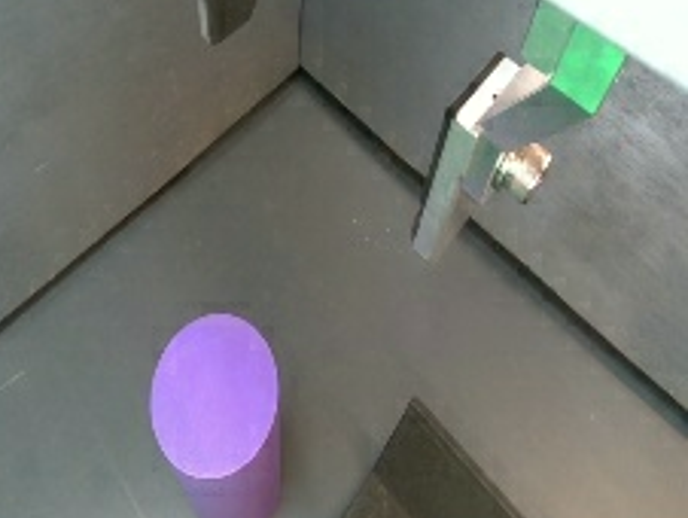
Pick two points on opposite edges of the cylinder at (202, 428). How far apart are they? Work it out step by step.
Real span ≈ 4.7 cm
Edge pixels: (153, 428), (278, 428)
Span in pixels = 278 − 153 = 125 px
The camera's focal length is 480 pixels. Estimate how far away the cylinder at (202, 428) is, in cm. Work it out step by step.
Depth = focal length × real span ÷ span in pixels = 480 × 4.7 ÷ 125 = 18.0 cm
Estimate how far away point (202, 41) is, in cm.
33.3
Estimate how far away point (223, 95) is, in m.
0.37
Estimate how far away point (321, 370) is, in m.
0.29
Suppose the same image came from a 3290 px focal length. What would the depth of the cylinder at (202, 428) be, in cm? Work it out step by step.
Depth = focal length × real span ÷ span in pixels = 3290 × 4.7 ÷ 125 = 123.7 cm
